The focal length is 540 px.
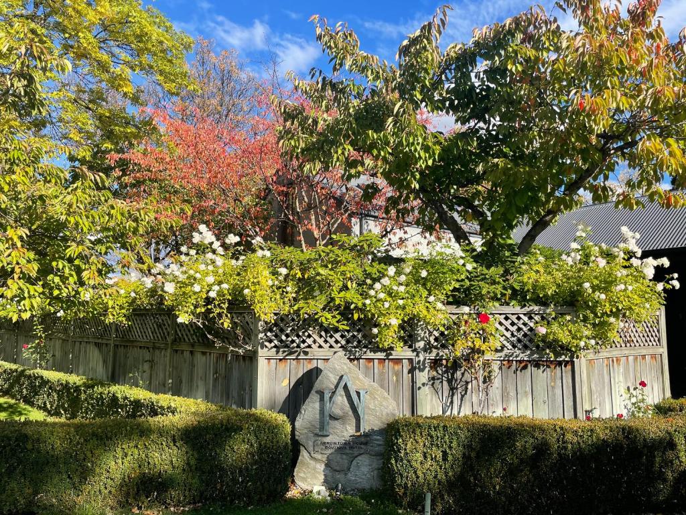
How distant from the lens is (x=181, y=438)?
5.14 m

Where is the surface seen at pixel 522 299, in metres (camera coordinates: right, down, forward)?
(2.25, 0.53, 6.79)

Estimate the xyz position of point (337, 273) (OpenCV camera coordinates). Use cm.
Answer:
(-7, 18, 619)

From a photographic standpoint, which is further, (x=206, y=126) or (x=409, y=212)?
(x=206, y=126)

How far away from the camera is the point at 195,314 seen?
22.4 ft

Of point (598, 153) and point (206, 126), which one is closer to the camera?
point (598, 153)

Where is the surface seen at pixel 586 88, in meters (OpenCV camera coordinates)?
(3.09, -2.15, 6.87)

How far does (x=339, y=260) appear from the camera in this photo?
20.9 ft

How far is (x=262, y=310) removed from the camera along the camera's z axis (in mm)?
6094

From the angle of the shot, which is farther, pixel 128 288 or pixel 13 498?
pixel 128 288

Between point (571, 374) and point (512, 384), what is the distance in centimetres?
73

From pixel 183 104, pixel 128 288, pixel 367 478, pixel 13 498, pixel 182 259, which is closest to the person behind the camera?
pixel 13 498

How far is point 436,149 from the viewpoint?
7.20 meters

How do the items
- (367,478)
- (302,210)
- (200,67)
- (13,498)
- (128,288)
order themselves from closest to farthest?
(13,498), (367,478), (128,288), (302,210), (200,67)

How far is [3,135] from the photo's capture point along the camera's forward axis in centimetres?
568

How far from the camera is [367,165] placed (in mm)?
8711

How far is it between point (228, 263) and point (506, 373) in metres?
3.59

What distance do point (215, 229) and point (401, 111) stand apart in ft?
22.8

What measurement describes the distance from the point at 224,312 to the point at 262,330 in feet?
1.86

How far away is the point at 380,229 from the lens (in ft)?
41.6

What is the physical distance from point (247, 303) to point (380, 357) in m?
1.68

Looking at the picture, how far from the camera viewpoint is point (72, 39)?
14.1 m

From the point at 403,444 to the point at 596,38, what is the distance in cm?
509
